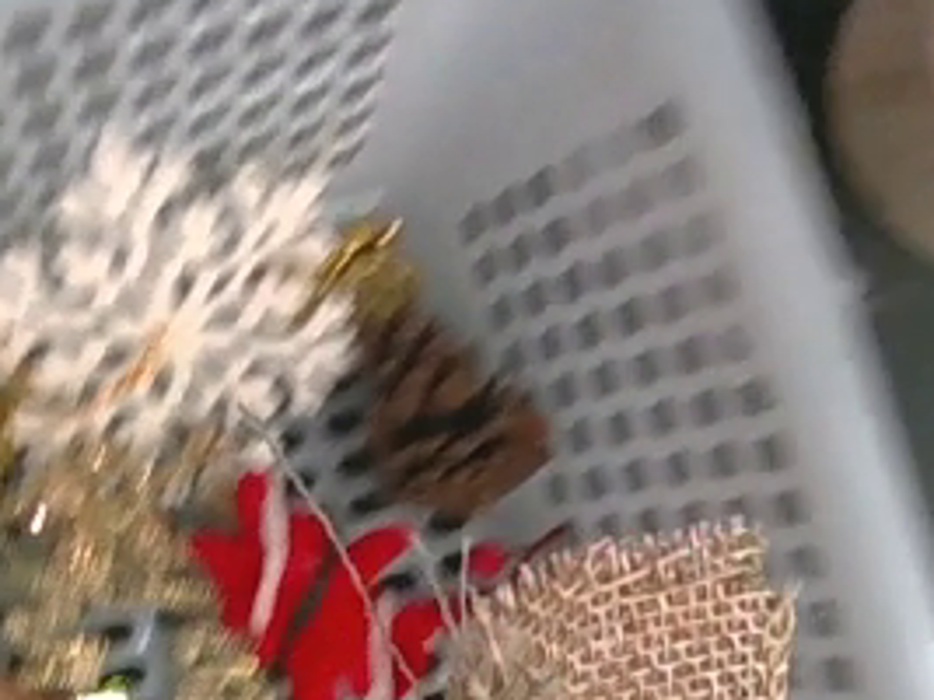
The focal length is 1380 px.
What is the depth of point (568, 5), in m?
0.249
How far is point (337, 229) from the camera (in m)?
0.314
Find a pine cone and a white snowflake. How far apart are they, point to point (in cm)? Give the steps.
Pine cone: pixel (456, 439), depth ≈ 28.6 cm
White snowflake: pixel (162, 316), depth ≈ 28.1 cm
Difference in the image plane ≈ 6.5 cm
Depth difference = 28.6 − 28.1 = 0.5 cm
Total distance = √(difference in the image plane² + depth difference²) = √(6.5² + 0.5²) = 6.5 cm
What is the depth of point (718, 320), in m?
0.249
